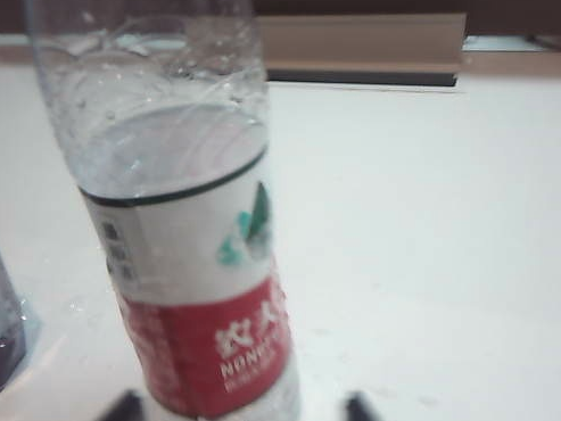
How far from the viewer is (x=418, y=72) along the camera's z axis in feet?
1.998

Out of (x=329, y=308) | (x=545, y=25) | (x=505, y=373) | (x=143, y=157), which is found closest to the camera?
(x=143, y=157)

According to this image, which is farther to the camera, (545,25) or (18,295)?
(545,25)

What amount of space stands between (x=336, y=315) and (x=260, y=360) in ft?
0.323

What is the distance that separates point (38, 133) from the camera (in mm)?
550

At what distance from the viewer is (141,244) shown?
142 mm

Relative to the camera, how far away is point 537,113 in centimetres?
47.4

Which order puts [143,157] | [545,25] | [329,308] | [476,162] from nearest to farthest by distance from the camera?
[143,157] → [329,308] → [476,162] → [545,25]

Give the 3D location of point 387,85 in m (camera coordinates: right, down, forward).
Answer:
(0.121, -0.140, 0.580)

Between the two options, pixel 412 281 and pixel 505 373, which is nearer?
pixel 505 373

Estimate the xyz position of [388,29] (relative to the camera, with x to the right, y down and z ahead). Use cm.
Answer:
(13.2, -22.2, 62.9)

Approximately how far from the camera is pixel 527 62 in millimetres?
603

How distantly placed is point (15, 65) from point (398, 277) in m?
0.752

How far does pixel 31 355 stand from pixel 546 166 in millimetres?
363

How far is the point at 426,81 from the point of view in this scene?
1.898 feet

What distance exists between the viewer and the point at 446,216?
1.120 feet

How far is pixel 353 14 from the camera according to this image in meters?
0.656

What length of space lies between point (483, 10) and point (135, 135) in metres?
0.593

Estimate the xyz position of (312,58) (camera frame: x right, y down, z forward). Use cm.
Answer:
(4.2, -20.0, 68.1)

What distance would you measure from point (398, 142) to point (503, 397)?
0.879ft

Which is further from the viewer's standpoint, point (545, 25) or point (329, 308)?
point (545, 25)

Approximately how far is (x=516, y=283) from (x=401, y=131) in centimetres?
22.0

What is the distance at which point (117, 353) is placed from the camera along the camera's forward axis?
26.4 centimetres
